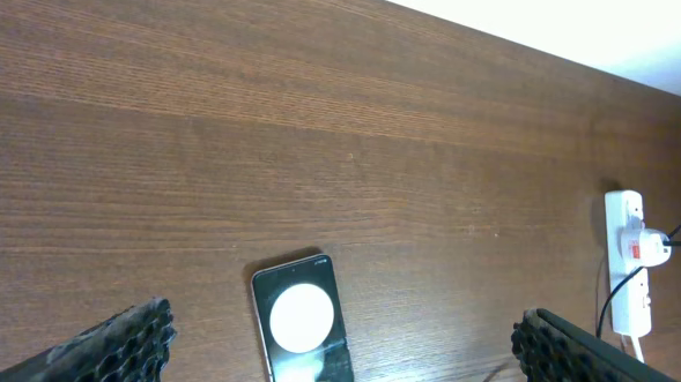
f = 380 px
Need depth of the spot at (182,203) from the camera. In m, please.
The depth is 0.290 m.
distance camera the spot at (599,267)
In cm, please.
52.1 cm, roughly.
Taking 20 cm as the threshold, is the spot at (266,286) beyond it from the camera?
yes
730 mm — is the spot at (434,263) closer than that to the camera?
yes
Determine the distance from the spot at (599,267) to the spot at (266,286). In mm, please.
Roughly 483 mm.
